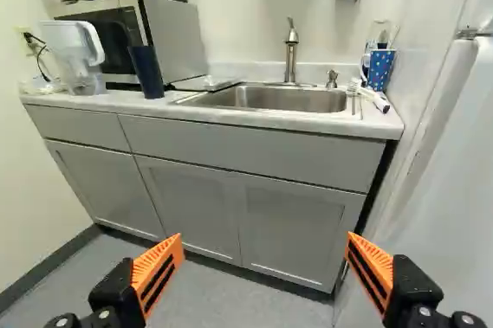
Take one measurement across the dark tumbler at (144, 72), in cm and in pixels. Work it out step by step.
Actual size ≈ 8.0 cm
Edges: (136, 75), (158, 68)
Size in the image = √((158 − 136)² + (75 − 68)²) = 23 px
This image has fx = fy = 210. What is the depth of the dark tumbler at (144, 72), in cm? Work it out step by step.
Depth = focal length × actual size / size in the image = 210 × 8.0 / 23 = 73.0 cm
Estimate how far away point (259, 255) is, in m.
0.92
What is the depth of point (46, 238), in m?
1.07
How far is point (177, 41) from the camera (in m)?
0.90
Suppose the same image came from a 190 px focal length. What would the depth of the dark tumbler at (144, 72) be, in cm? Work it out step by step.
Depth = focal length × actual size / size in the image = 190 × 8.0 / 23 = 66.1 cm
